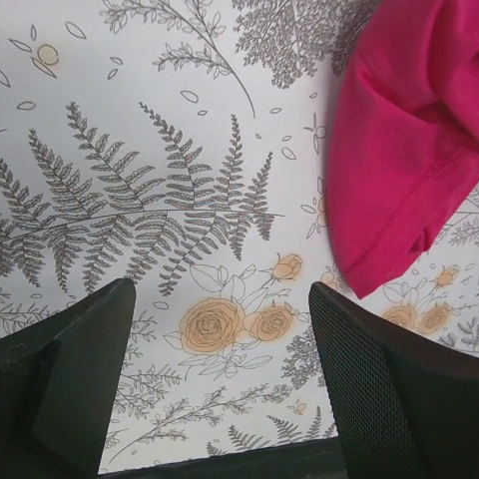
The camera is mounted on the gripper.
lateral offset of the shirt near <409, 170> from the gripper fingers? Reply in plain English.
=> That's 10.2cm right.
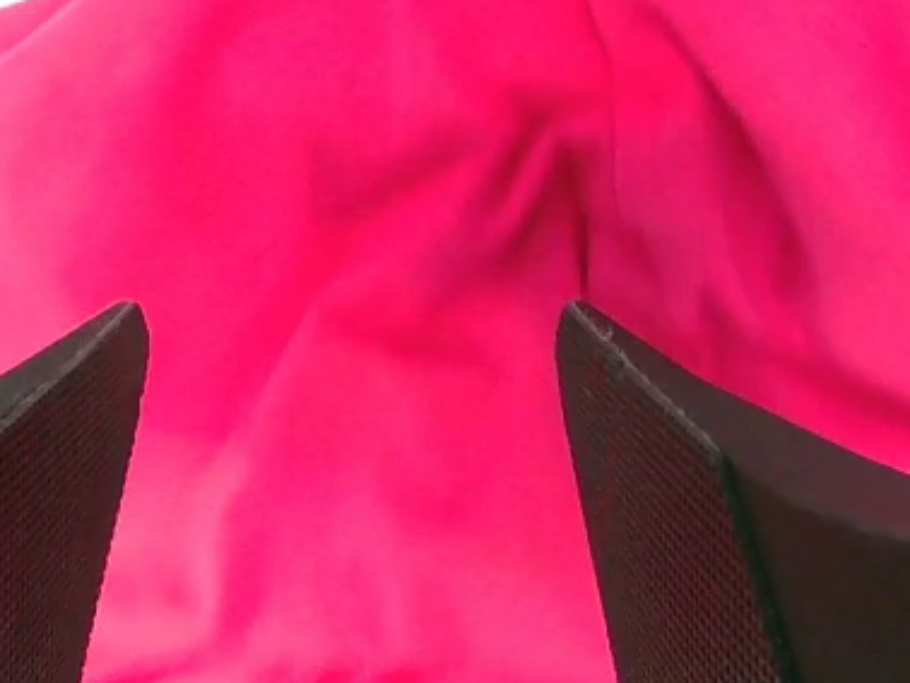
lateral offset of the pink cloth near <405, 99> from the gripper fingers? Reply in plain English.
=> That's 1.1cm right.
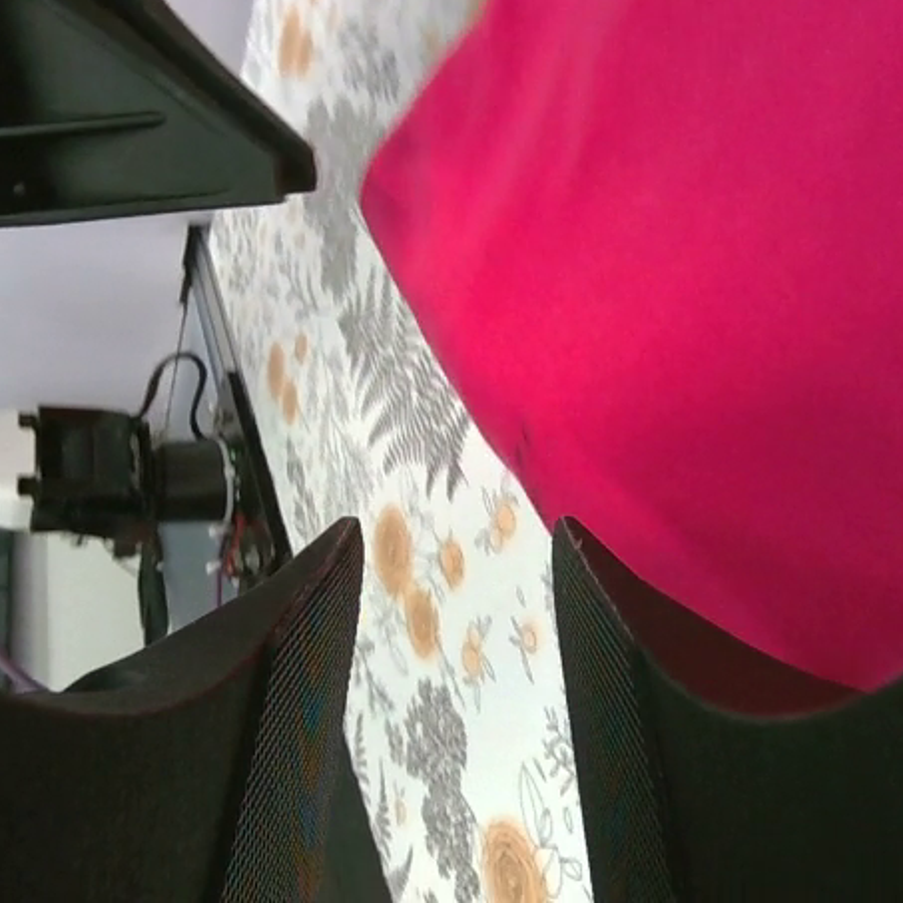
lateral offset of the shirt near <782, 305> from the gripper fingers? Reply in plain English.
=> That's 6.3cm right.
